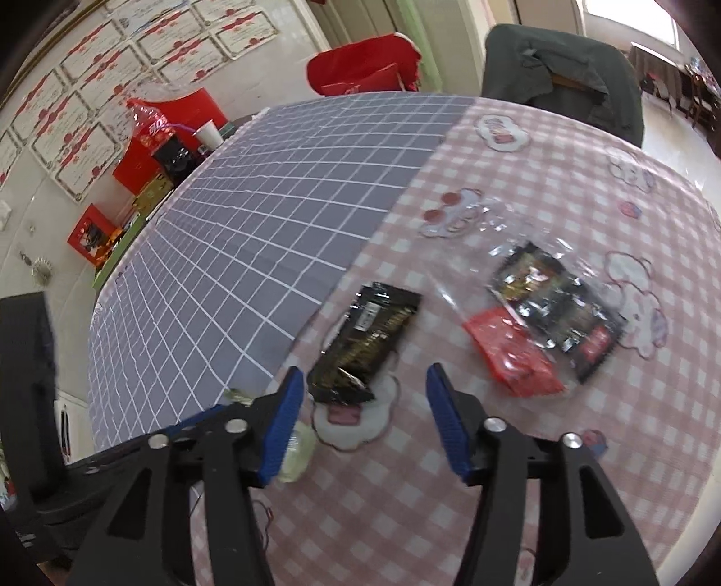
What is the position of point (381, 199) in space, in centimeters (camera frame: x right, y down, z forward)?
(1.7, -9.7, 24.7)

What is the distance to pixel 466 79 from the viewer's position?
1449mm

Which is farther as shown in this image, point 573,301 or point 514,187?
point 514,187

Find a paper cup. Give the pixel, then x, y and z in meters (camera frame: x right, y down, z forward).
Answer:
[208, 134], at (-0.465, -0.507, 0.629)

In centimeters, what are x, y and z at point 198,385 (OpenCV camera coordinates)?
(-15.3, 7.7, 21.7)

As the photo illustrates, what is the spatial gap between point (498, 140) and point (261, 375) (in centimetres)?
32.5

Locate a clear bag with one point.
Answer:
(554, 311)

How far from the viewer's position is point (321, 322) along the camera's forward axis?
0.203 m

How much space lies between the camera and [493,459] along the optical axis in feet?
0.201

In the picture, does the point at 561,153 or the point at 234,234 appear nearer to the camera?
the point at 561,153

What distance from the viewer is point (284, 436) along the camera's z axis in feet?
0.272

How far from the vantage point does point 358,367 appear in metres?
0.159

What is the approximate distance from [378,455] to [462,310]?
0.103m

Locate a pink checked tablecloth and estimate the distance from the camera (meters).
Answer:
(451, 496), 0.117 meters

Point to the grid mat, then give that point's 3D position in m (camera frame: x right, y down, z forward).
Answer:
(271, 203), at (-0.115, -0.124, 0.319)

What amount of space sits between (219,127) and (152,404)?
87.9cm

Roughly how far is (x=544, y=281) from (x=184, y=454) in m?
0.195

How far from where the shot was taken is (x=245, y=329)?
0.746 ft

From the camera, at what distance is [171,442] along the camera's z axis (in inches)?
2.37

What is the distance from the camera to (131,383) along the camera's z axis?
0.872ft

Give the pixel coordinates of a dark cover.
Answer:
[563,72]

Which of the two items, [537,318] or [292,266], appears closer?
[537,318]
